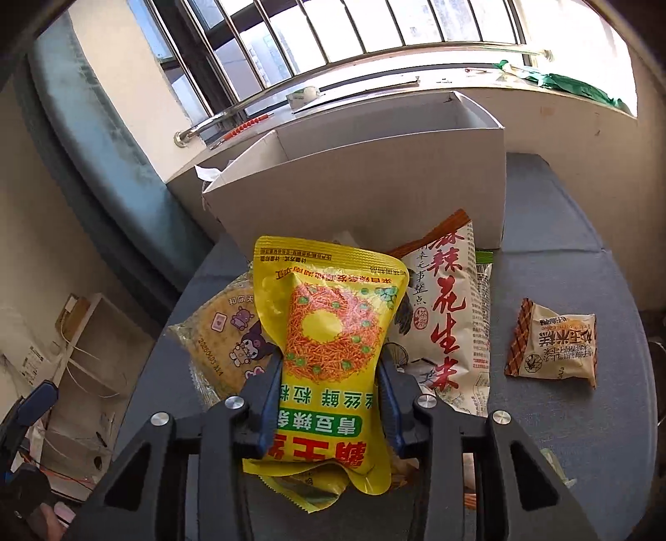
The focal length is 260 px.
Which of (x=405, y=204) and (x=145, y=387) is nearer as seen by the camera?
(x=405, y=204)

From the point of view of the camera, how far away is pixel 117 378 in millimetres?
667

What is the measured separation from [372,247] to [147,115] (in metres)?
0.82

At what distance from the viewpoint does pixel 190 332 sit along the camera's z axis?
0.16 m

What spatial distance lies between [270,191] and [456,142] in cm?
16.0

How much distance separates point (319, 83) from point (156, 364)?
3.297ft

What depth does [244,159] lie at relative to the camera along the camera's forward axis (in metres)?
0.29

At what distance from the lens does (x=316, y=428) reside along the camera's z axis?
0.09 meters

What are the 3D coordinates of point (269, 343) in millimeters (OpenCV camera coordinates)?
(-36, 34, 151)

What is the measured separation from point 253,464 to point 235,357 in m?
0.07

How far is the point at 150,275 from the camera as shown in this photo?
2.031 feet

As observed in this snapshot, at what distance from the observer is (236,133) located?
0.61m

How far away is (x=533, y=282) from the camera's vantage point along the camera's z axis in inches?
6.61

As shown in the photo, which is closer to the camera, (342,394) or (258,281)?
(342,394)

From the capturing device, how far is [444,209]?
0.19 meters

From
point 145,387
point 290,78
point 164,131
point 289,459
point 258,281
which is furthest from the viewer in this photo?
point 290,78

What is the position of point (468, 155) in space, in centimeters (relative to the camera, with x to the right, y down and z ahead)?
(10.1, -9.6, 14.6)

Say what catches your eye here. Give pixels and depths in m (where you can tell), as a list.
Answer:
- small beige packet [554,350]
- yellow snack bag [333,316]: 0.106 m
- cartoon cracker pack [225,329]: 0.157 m
